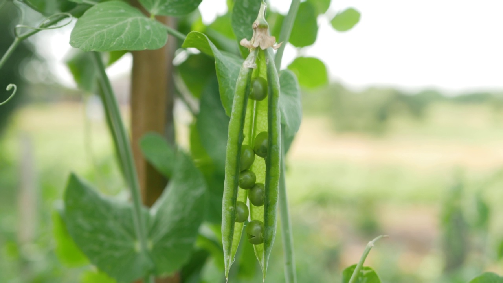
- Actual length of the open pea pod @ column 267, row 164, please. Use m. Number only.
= 0.071
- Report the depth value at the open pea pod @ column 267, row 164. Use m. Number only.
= 0.162
